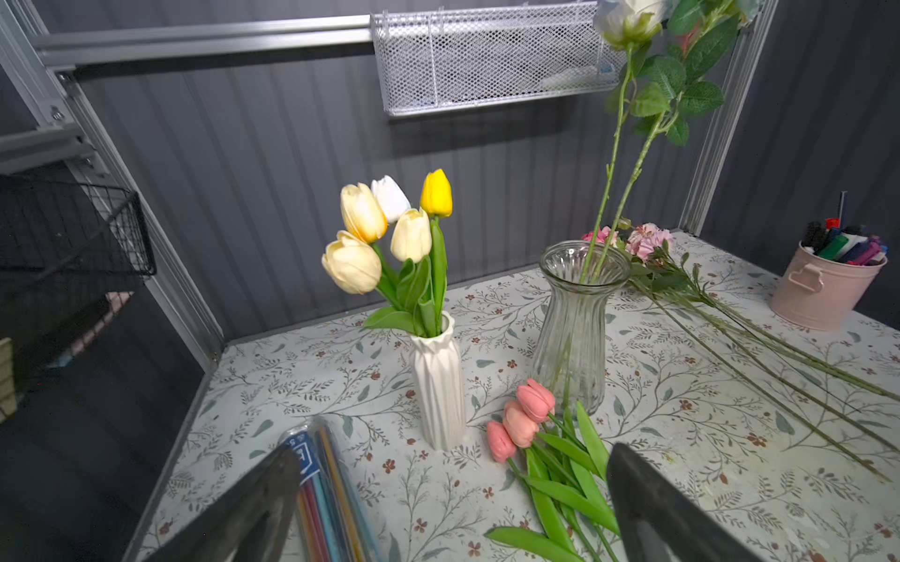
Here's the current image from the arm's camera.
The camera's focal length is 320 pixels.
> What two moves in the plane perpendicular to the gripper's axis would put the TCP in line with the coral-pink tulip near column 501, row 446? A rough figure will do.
right by 6 centimetres, down by 25 centimetres
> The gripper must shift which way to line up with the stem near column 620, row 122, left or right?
right
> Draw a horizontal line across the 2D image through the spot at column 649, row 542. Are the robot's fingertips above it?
yes
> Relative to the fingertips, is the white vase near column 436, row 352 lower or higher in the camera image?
higher
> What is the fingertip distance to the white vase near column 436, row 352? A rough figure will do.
24 centimetres
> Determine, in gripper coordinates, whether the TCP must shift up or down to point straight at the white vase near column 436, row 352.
down
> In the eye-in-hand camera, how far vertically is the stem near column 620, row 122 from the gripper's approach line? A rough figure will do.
up by 8 centimetres
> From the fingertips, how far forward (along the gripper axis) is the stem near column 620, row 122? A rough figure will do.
33 centimetres
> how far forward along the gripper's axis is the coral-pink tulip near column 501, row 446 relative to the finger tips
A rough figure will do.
20 centimetres
